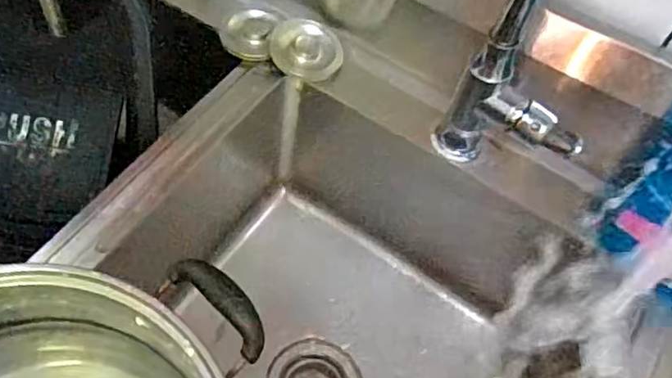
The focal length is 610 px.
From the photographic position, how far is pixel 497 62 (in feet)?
1.806

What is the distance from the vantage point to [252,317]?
0.382 metres

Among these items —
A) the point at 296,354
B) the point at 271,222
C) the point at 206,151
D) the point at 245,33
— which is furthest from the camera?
the point at 271,222

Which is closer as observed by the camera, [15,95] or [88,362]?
[88,362]

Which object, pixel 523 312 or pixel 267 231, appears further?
pixel 267 231

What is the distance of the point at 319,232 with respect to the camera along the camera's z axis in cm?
94.2

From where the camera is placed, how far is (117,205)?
57.0 cm

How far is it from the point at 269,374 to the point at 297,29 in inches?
16.04

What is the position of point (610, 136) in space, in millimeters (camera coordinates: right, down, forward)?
(276, -56, 652)

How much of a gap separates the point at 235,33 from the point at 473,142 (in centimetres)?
29.0

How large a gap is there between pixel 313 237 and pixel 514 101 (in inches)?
17.77

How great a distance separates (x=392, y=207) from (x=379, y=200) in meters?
0.021

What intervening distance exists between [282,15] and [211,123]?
18.1 centimetres

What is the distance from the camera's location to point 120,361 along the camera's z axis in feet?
1.575

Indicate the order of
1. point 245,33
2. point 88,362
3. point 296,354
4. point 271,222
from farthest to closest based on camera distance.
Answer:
point 271,222, point 296,354, point 245,33, point 88,362

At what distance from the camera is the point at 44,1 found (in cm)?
78.1

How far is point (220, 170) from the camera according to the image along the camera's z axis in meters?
0.679

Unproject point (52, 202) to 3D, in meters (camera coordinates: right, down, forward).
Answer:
(-0.379, 0.018, 0.789)

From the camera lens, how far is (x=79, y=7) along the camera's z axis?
31.58 inches

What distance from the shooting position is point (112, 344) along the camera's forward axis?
475mm

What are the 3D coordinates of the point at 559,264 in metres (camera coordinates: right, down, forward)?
(0.171, 0.058, 0.502)

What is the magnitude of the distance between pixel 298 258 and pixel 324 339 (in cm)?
19.1

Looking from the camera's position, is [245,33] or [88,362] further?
[245,33]
